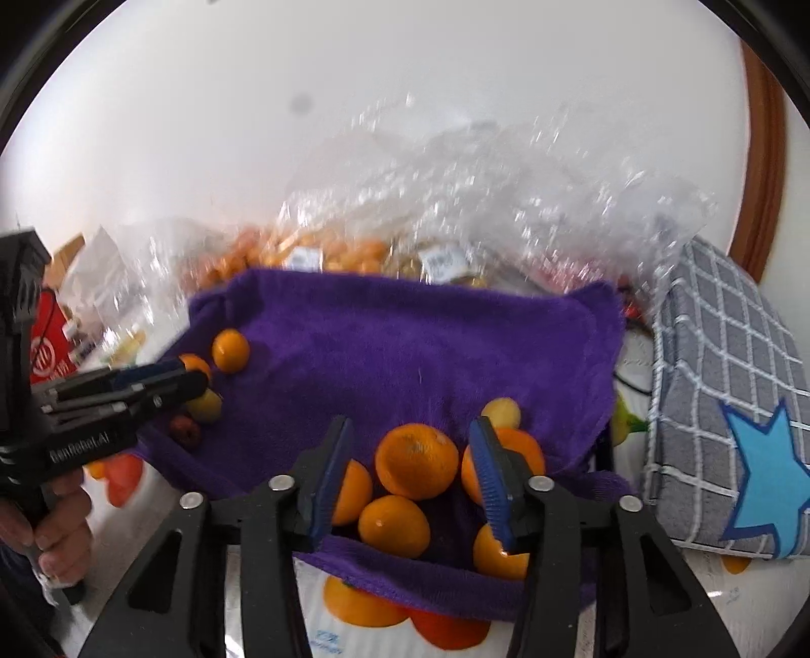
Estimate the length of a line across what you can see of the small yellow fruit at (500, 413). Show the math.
True span ≈ 2.3 cm
Opposite edges: (481, 413), (521, 413)
Span in pixels = 521 − 481 = 40 px
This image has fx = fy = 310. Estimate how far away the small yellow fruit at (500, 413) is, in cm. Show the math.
Distance = focal length × true span ÷ span in pixels = 310 × 2.3 ÷ 40 = 17.8 cm
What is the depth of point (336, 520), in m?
0.126
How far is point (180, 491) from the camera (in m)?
0.148
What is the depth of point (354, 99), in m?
0.296
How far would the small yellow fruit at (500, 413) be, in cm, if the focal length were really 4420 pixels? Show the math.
Distance = focal length × true span ÷ span in pixels = 4420 × 2.3 ÷ 40 = 254.2 cm
